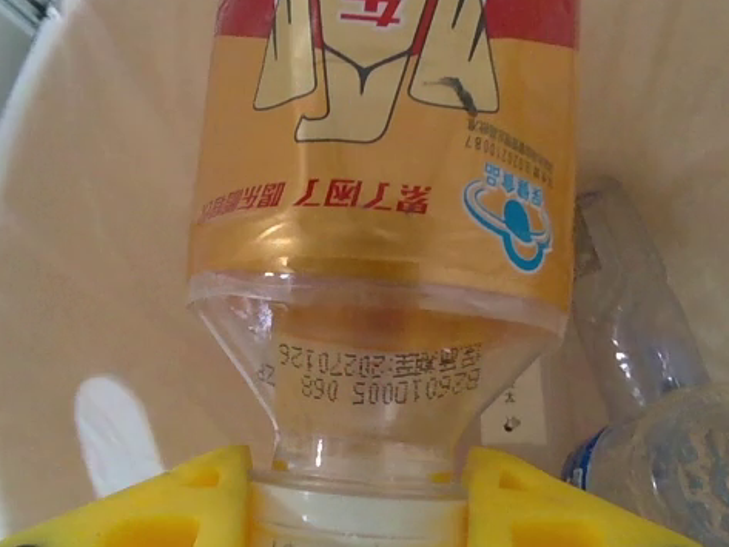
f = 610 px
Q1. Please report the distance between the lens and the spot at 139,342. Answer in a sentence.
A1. The estimated depth of the spot at 139,342 from the camera is 19.0cm.

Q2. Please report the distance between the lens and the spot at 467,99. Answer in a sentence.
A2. The estimated depth of the spot at 467,99 from the camera is 7.4cm.

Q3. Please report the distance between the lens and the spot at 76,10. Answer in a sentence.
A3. The estimated depth of the spot at 76,10 from the camera is 16.5cm.

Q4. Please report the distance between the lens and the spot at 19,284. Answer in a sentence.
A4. The estimated depth of the spot at 19,284 from the camera is 15.3cm.

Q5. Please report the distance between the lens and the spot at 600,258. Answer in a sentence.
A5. The estimated depth of the spot at 600,258 from the camera is 33.3cm.

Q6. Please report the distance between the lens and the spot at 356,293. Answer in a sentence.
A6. The estimated depth of the spot at 356,293 from the camera is 7.1cm.

